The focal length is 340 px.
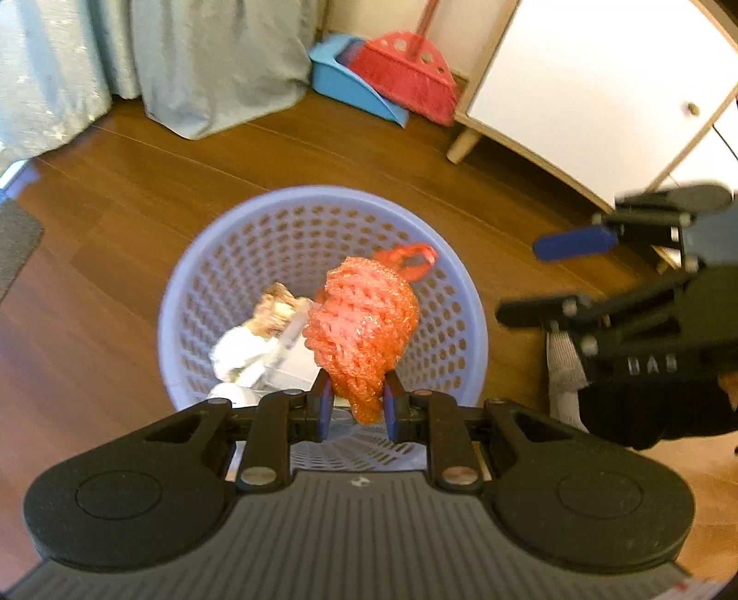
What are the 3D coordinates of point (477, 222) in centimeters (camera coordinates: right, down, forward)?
(20.8, -14.3, 59.5)

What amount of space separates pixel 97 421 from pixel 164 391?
116mm

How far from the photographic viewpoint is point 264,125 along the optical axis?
0.612 meters

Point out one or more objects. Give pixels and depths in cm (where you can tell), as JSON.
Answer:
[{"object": "lavender basket", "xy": [466, 296], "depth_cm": 25.0}, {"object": "brownish wrapper", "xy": [277, 307]}, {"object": "orange foam net", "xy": [362, 337]}, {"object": "wooden floor", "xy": [139, 277], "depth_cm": 43.0}, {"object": "white cabinet", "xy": [600, 83], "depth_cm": 35.6}, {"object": "red broom", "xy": [406, 76], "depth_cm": 65.2}]

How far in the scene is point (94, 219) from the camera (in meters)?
0.453

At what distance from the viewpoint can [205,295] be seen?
245 mm

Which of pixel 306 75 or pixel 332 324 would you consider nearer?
pixel 332 324

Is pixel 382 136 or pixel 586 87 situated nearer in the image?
pixel 586 87

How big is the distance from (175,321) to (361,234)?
0.543ft

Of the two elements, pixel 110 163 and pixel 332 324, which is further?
pixel 110 163

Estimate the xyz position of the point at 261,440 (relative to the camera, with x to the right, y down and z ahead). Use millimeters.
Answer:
(-24, 33, 75)

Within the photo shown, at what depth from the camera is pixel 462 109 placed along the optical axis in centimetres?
52.1

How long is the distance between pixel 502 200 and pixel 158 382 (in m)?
0.681

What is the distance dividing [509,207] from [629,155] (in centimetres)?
27.7

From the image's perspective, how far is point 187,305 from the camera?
8.76 inches

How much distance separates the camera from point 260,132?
600 millimetres

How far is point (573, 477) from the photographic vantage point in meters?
0.054

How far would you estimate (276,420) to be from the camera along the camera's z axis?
8.4cm
